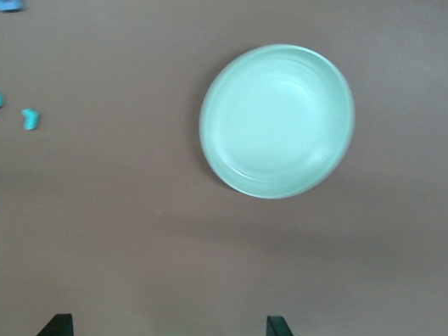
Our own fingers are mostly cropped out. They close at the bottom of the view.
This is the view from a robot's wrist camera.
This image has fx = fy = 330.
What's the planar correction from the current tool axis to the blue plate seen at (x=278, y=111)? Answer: right 127 millimeters, up 151 millimeters
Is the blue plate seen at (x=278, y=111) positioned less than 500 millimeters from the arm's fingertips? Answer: yes
